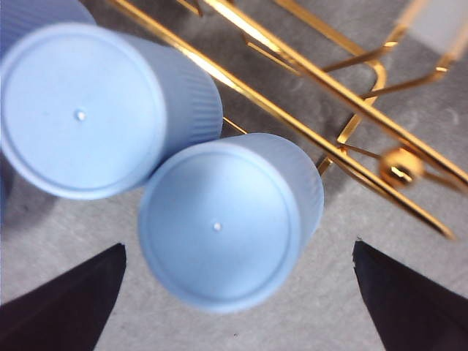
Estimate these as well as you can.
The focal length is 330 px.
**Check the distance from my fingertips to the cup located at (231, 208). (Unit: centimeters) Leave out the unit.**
2.0

